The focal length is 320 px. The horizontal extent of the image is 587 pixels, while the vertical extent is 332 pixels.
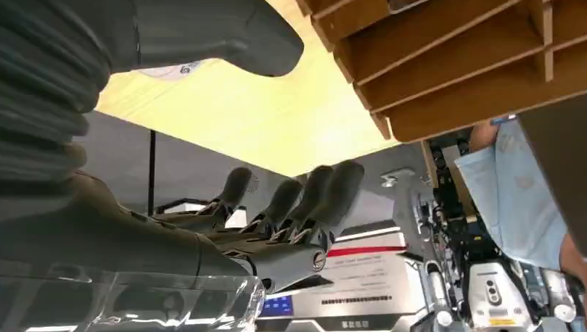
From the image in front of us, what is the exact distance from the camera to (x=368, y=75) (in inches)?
7.58

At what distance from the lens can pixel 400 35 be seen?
18.7 cm

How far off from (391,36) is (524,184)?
2.560 feet

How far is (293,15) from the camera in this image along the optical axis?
0.926 feet

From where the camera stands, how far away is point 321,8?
0.166 meters

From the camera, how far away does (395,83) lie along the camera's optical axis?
207 millimetres

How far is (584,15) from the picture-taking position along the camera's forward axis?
0.527 ft

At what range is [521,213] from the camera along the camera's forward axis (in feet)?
2.508

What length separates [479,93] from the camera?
202 mm

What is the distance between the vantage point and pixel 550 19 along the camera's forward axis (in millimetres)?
155

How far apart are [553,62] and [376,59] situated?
10.5cm

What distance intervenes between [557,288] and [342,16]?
2.125 meters

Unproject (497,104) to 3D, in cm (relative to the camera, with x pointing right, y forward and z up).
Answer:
(12.9, 19.5, 3.9)

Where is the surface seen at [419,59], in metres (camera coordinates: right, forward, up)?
(0.082, 0.202, 0.069)

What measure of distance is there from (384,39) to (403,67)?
2.5 centimetres

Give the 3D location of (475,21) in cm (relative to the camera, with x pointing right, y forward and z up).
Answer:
(9.6, 16.2, 7.6)

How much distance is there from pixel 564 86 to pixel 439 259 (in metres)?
2.048
